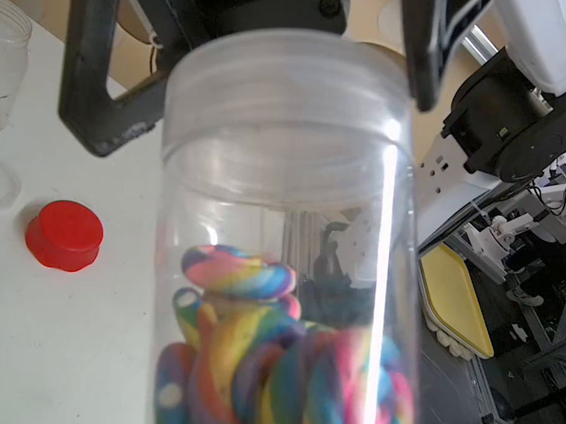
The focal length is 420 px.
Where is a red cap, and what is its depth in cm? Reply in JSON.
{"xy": [62, 235], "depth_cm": 41.9}
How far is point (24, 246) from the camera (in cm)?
41.9
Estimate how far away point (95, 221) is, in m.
0.455
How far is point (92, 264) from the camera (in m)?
0.457
